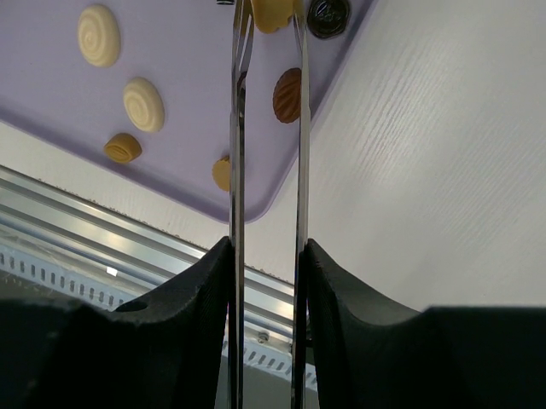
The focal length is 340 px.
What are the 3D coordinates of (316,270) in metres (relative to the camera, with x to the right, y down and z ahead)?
(0.013, 0.021, 0.106)

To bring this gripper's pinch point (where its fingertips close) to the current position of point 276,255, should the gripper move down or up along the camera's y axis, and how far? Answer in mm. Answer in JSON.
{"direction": "down", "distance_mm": 28}

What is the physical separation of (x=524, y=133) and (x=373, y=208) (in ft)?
0.37

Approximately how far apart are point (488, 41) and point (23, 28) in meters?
0.31

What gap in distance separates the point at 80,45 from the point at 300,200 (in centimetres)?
18.8

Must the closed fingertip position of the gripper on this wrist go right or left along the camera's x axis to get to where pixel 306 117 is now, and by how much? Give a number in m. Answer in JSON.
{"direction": "right", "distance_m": 0.025}

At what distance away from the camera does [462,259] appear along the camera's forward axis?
276 millimetres

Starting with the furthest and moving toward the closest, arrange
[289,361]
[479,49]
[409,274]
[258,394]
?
[258,394], [289,361], [409,274], [479,49]

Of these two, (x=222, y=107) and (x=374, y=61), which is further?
(x=222, y=107)

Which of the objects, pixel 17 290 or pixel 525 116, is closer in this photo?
pixel 525 116

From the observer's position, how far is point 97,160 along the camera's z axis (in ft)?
0.88

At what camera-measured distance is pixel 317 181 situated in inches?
10.25

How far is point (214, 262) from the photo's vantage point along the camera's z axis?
108 millimetres

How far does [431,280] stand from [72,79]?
1.091ft

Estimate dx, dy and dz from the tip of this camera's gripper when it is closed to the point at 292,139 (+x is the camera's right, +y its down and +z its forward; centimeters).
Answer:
(1.6, -6.5, 9.5)

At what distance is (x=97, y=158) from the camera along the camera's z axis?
0.27 metres

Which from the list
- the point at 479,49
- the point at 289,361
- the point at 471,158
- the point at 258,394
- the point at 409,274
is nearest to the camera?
the point at 479,49

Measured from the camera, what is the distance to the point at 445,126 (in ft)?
0.75

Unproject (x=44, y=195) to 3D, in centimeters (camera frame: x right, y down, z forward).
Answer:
(-21.1, -0.8, 30.4)

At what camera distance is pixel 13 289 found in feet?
1.21

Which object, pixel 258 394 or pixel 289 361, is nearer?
pixel 289 361

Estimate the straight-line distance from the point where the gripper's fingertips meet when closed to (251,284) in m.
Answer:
0.18

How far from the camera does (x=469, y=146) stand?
232 millimetres

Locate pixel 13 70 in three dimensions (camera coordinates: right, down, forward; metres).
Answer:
(-0.196, -0.101, 0.249)

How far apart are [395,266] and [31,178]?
332mm

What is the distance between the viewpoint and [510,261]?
27.1 cm

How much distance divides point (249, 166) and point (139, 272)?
167mm
